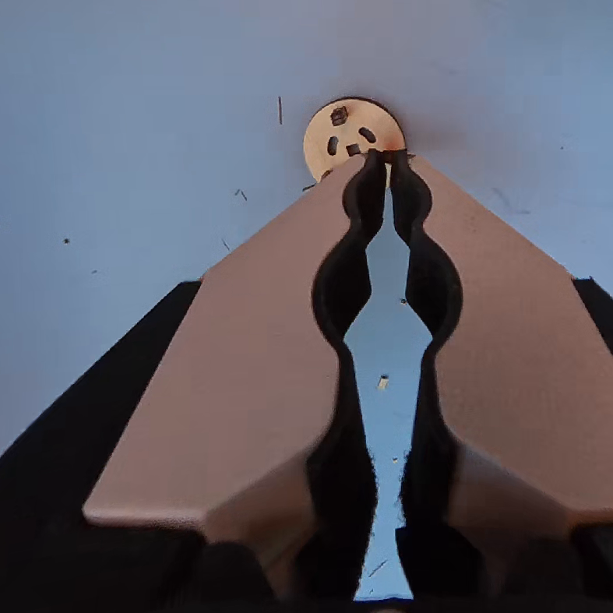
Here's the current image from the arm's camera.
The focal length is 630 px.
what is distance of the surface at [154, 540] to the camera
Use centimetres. Close to 6.9 centimetres.
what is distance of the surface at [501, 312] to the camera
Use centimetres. Close to 8.8 centimetres.
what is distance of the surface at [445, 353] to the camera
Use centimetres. Close to 8.3 centimetres.
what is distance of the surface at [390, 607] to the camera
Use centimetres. Close to 5.7 centimetres.
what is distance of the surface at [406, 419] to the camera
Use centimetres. Close to 19.6 centimetres.
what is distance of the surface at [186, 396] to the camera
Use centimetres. Close to 8.2 centimetres.
